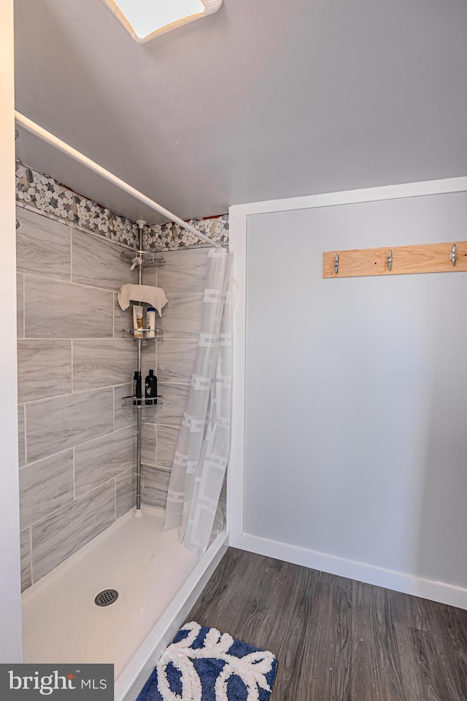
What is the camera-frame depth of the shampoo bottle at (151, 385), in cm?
210.9
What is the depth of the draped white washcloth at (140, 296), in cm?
192.2
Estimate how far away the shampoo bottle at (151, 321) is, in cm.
200.8
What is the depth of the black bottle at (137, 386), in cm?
205.9
